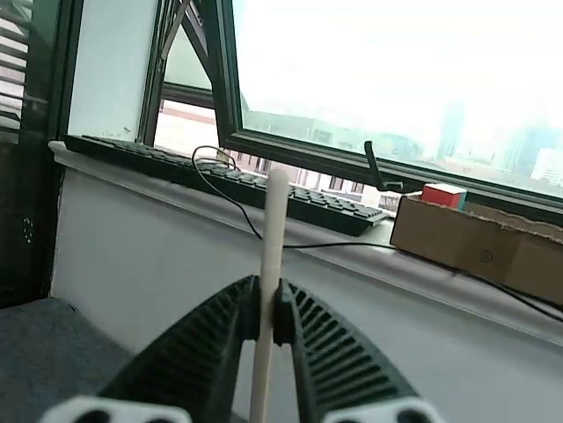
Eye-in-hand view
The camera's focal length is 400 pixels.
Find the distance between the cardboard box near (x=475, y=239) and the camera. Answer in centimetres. Roughly 33.6 cm.
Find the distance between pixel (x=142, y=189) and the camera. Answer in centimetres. Roughly 52.3 cm.
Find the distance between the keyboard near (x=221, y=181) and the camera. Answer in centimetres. Roughly 45.0 cm.
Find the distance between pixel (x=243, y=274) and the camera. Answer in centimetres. Roughly 48.9 cm.
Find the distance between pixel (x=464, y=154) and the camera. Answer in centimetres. Roughly 69.4 cm.
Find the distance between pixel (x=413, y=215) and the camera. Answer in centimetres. Roughly 36.2 cm.
